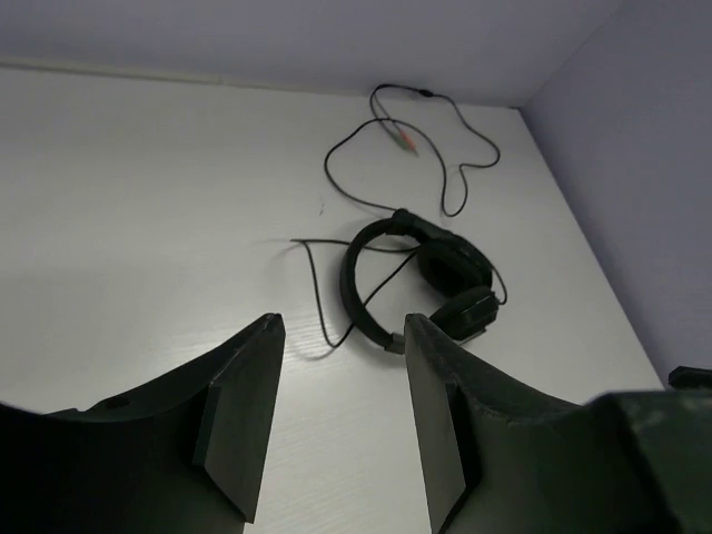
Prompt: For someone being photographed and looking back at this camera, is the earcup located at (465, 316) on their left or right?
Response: left

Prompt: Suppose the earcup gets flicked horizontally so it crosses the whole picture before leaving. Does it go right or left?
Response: left

